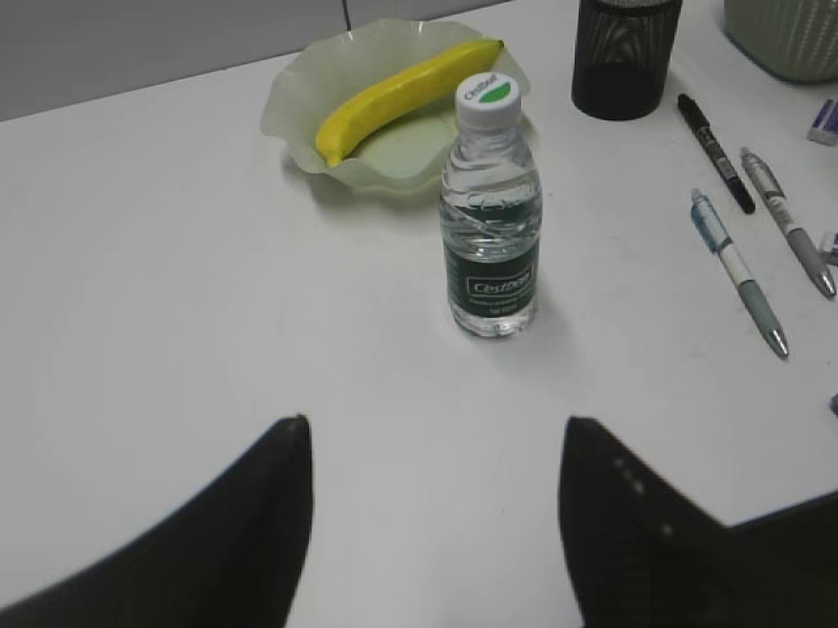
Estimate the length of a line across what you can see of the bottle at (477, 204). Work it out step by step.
Physical size ≈ 5.4 cm
Edges: (440, 204), (541, 204)
Apparent size = 541 - 440 = 101 px
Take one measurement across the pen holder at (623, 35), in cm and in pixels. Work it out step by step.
Physical size ≈ 7.4 cm
Edges: (575, 53), (668, 62)
Apparent size = √((668 - 575)² + (62 - 53)²) = 93 px
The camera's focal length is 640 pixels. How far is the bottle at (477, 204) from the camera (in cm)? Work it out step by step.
Distance = focal length × physical size / apparent size = 640 × 5.4 / 101 = 34.2 cm
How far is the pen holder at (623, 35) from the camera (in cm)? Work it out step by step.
Distance = focal length × physical size / apparent size = 640 × 7.4 / 93 = 50.9 cm
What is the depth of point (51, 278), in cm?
49.8
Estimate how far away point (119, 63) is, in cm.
63.7
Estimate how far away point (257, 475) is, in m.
0.093
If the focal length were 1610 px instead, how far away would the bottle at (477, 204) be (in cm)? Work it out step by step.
Distance = focal length × physical size / apparent size = 1610 × 5.4 / 101 = 86.1 cm
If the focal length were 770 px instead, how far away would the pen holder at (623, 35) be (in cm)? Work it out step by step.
Distance = focal length × physical size / apparent size = 770 × 7.4 / 93 = 61.3 cm
